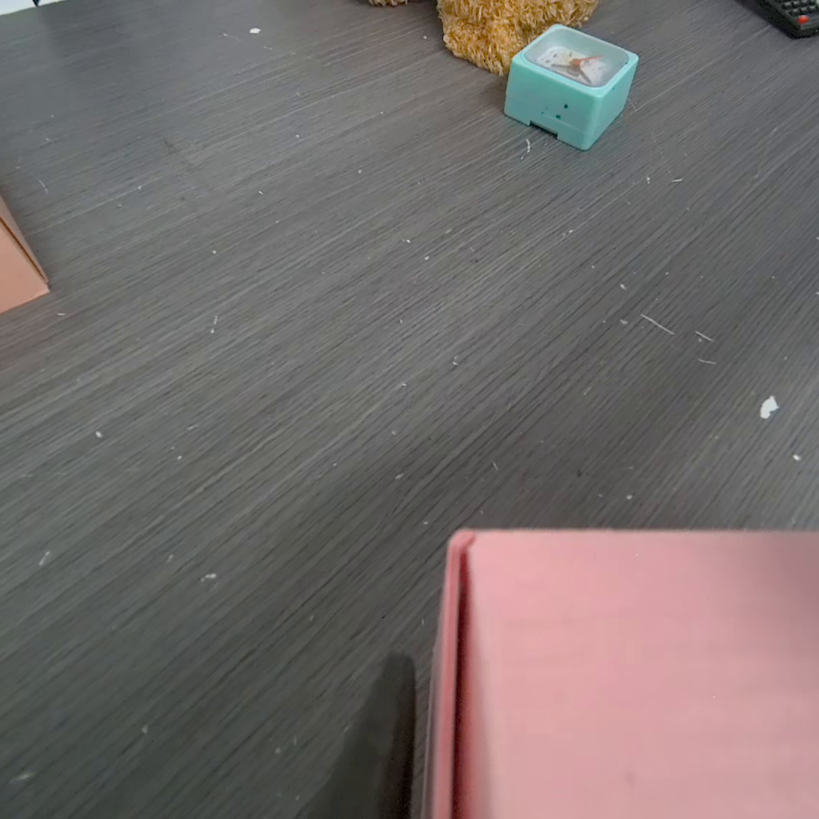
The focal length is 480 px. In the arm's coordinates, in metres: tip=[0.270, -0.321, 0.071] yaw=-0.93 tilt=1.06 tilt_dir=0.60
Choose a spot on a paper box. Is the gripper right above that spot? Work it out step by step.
Paper box: pixel (790, 691)
Where the gripper would land: (449, 686)
Gap right in the image ≈ 0.039 m
Gap up in the image ≈ -0.005 m
Image right, in the arm's axes = (cos(yaw), sin(yaw)) = (cos(-0.93), sin(-0.93)) = (0.598, -0.802)
Image up, in the arm's axes = (-sin(yaw), cos(yaw)) = (0.802, 0.598)
Move = gap right × image right + gap up × image up = 0.039 × (0.598, -0.802) + (-0.005) × (0.802, 0.598) = (0.019, -0.034) m
Goal = tip + move = (0.270, -0.321) + (0.019, -0.034) = (0.289, -0.355) m
Length of the move = √(0.019² + (-0.034)²) = 0.039 m
Lined up (within 0.02 m)? 0.039 ≥ 0.02, so no
